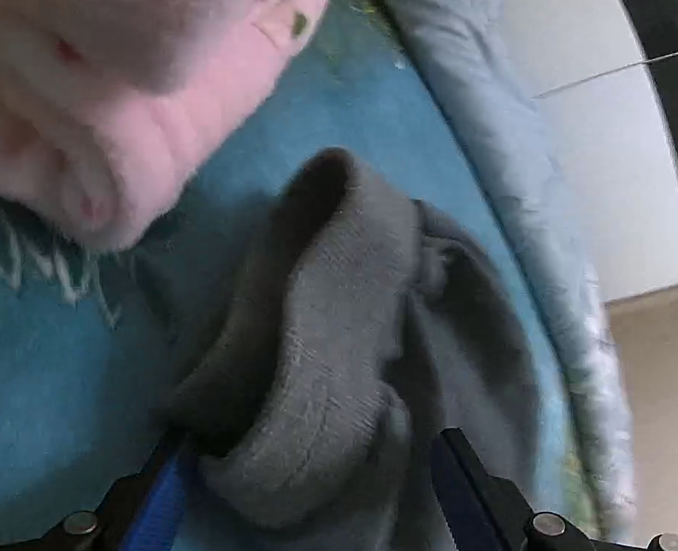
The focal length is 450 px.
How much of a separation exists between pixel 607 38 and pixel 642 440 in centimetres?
230.1

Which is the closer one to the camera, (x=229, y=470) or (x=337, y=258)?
(x=229, y=470)

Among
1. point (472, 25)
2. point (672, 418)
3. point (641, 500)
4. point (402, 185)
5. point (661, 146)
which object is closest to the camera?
point (402, 185)

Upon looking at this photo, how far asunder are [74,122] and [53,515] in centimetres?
9.3

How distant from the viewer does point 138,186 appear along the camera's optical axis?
9.3 centimetres

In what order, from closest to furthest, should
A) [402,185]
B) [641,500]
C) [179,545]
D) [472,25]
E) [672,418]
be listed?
[179,545], [402,185], [472,25], [641,500], [672,418]

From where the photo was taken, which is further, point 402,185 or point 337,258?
point 402,185

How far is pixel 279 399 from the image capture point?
3.95 inches

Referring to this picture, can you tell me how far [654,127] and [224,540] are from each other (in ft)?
6.432

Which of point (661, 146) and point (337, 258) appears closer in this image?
point (337, 258)

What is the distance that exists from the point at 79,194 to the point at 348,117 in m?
0.215

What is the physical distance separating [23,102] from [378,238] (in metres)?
0.106

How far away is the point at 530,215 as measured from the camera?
1.791ft

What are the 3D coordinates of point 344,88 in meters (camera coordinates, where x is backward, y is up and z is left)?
(-0.290, 0.128, -0.005)

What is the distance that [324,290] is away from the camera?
0.394ft

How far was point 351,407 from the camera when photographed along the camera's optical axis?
113 mm

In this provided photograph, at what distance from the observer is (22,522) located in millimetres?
74

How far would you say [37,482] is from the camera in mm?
82

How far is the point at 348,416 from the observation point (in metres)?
0.113

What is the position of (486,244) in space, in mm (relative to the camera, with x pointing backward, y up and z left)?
(-476, 36, -162)

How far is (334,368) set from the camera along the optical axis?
114mm

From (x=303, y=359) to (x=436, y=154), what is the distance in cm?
34.9

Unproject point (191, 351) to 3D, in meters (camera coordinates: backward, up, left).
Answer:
(-0.135, -0.024, 0.046)
